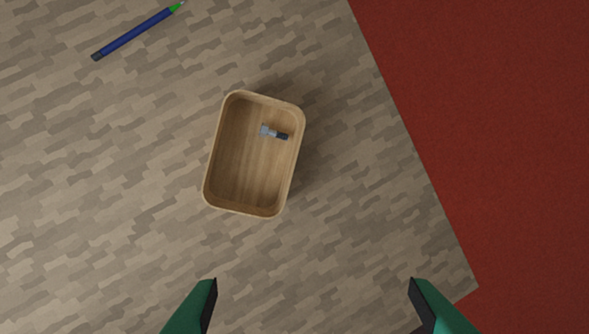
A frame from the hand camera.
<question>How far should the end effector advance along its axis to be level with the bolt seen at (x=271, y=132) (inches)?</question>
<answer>10.4 inches forward.</answer>
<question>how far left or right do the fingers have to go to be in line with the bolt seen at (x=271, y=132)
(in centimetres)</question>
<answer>Just about 3.1 centimetres left.</answer>
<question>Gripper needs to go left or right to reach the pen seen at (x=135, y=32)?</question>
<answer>The pen seen at (x=135, y=32)? left.</answer>
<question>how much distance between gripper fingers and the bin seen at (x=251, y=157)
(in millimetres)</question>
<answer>Close to 273 millimetres.</answer>
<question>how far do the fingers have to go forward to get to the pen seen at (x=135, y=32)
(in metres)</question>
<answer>Around 0.278 metres forward.</answer>
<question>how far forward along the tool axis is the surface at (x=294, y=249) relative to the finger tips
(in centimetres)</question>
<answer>24.4 centimetres more.</answer>
